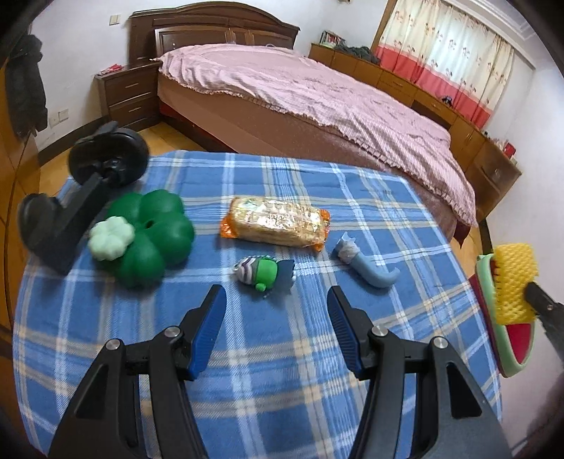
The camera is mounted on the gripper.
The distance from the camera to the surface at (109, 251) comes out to 11.6 cm.
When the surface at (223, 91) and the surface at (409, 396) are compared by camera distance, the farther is the surface at (223, 91).
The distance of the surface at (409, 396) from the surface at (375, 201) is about 24.5 cm.
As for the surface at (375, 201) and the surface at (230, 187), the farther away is the surface at (375, 201).
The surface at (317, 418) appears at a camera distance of 11.0 cm.
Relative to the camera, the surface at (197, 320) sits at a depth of 8.3 cm.
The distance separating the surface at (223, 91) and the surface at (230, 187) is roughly 88.5 cm.
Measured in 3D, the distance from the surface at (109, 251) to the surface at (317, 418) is 18.7 cm.
